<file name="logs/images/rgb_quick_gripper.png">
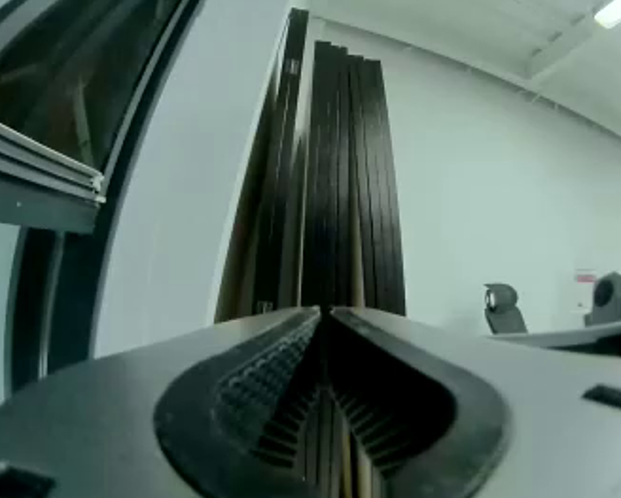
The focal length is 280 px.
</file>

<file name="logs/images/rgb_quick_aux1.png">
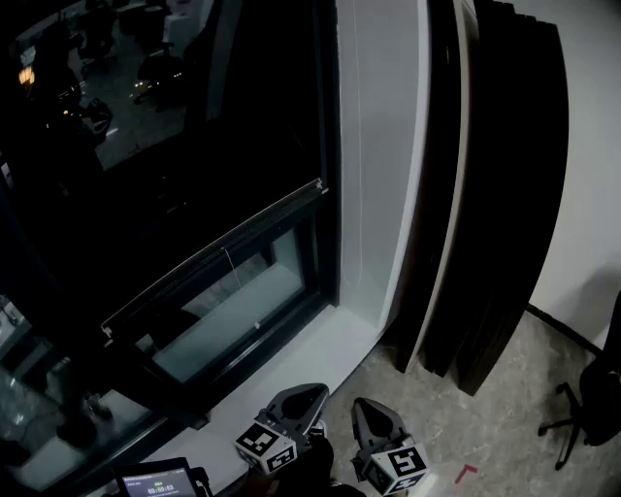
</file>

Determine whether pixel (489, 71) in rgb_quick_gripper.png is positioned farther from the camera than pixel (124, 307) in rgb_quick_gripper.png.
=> Yes
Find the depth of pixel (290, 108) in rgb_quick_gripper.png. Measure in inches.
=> 28.9
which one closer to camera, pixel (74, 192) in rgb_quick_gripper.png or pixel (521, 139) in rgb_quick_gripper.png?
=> pixel (74, 192) in rgb_quick_gripper.png
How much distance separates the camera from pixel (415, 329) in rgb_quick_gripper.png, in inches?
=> 3.5
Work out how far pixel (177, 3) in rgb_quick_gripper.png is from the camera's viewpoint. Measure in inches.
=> 21.5
